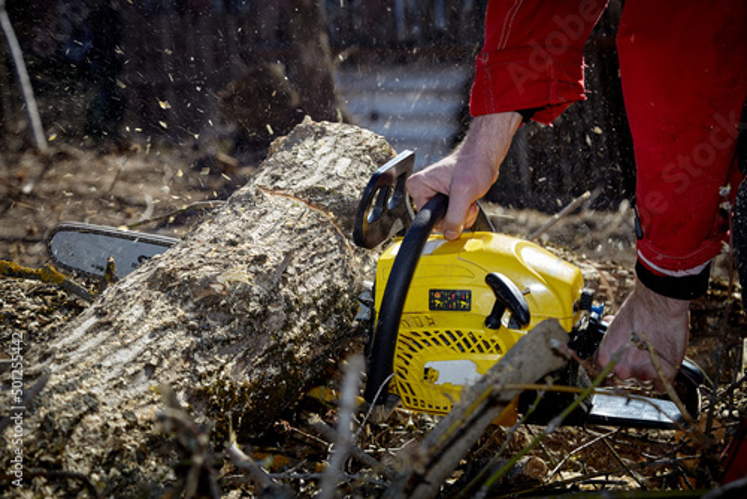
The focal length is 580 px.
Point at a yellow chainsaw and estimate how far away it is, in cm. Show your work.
Position in the image: (475, 310)
Edges: (353, 235), (676, 423)
Apparent size = √((676 − 353)² + (423 − 235)²) = 374 px
Physical size ≈ 38.2 cm
Distance from the camera = focal length × physical size / apparent size = 580 × 38.2 / 374 = 59.2 cm
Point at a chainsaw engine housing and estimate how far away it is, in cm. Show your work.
Position in the image: (465, 310)
Edges: (390, 383), (549, 251)
Apparent size = √((549 − 390)² + (383 − 251)²) = 207 px
Physical size ≈ 21.1 cm
Distance from the camera = focal length × physical size / apparent size = 580 × 21.1 / 207 = 59.1 cm
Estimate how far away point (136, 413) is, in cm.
53.5
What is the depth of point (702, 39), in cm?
55.9
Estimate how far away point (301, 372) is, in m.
0.690
